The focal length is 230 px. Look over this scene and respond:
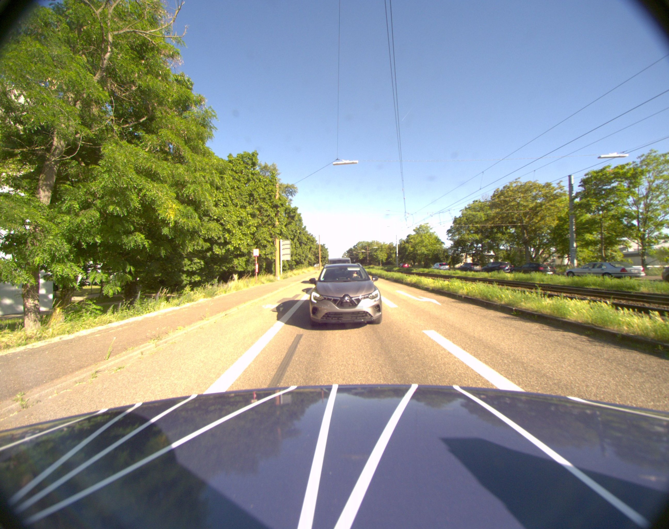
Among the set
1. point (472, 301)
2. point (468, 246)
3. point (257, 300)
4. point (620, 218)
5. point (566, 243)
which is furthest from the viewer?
point (468, 246)

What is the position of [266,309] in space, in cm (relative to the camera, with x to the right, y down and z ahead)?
(-281, 170, 953)

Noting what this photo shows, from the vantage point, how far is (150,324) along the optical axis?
714 centimetres

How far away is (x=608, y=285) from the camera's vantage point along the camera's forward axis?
1155cm

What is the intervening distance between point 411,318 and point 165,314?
8.66 meters

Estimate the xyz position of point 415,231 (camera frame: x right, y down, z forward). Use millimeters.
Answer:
(24139, -10855, 71407)

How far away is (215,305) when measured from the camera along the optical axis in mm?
10209

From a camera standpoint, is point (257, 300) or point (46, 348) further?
point (257, 300)

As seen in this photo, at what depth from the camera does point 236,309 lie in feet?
29.9

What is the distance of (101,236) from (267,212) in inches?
667

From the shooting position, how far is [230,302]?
35.8 feet

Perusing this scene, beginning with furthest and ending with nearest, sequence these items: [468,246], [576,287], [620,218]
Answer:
[468,246]
[620,218]
[576,287]

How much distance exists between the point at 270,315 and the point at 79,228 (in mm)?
5397

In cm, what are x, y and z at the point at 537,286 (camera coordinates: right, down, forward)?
(1198, 115, 1397)

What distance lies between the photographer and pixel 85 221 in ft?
19.3

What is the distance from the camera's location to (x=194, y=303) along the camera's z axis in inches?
417

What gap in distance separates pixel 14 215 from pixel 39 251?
4.51ft

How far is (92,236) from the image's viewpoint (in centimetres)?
639

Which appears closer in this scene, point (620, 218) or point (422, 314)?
point (422, 314)

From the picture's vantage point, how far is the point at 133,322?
7462 millimetres

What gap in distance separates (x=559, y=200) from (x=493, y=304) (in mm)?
36845

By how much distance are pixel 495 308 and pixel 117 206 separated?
35.1 ft

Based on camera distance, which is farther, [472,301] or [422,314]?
[472,301]
